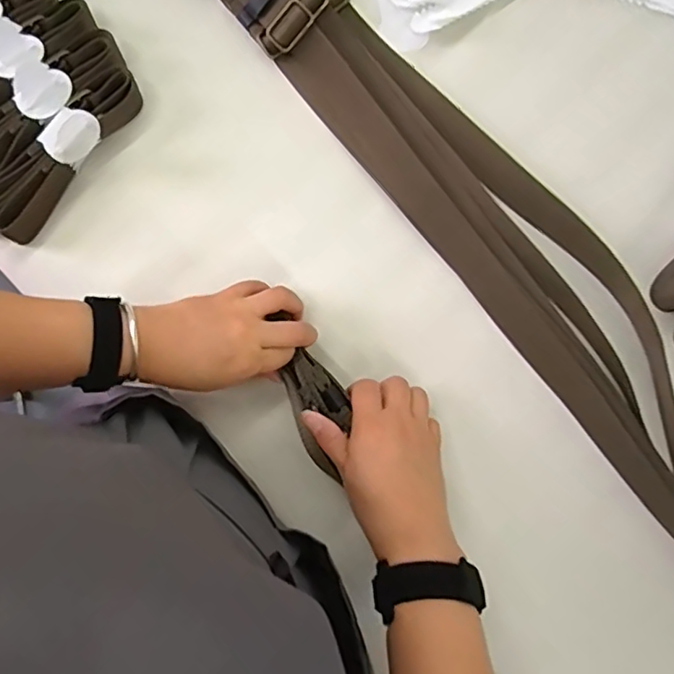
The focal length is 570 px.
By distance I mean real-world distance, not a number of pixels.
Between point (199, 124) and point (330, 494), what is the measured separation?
14.14 inches

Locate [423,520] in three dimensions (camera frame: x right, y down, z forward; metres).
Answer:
(0.055, 0.121, 0.400)

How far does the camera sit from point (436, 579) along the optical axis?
0.370m

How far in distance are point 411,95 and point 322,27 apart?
10.9cm

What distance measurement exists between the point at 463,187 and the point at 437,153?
0.136 feet

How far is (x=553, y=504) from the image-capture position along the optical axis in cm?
51.5

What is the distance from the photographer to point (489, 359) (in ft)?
1.724

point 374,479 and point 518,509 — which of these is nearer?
point 374,479

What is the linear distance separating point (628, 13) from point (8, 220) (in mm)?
639

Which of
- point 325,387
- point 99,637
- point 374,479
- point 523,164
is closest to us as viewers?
point 99,637

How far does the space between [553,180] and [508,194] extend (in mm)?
49

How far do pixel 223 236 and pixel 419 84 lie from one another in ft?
0.819

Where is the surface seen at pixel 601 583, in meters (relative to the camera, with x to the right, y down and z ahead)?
(0.214, 0.200, 0.514)

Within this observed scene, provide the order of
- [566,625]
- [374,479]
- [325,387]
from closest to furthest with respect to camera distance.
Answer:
[374,479] < [325,387] < [566,625]

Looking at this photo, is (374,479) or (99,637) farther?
(374,479)

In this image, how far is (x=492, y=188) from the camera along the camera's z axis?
0.549 meters

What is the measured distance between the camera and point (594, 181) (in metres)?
0.562

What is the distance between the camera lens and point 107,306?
0.392 metres

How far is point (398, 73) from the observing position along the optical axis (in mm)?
554

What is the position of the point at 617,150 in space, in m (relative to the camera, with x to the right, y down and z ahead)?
(0.270, -0.183, 0.571)

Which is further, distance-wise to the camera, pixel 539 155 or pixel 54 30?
pixel 539 155

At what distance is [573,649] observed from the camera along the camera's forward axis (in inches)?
20.21

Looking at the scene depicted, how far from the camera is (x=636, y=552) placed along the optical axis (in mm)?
513
